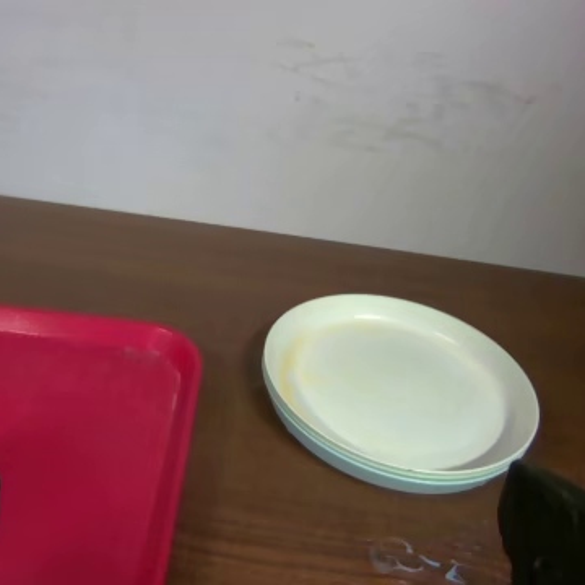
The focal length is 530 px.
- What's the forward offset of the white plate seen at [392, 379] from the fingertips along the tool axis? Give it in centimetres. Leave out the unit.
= 25.9
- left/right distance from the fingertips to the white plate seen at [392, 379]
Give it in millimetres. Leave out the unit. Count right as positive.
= 108
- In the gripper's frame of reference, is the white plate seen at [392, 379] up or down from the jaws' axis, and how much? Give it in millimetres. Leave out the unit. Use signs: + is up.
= -152
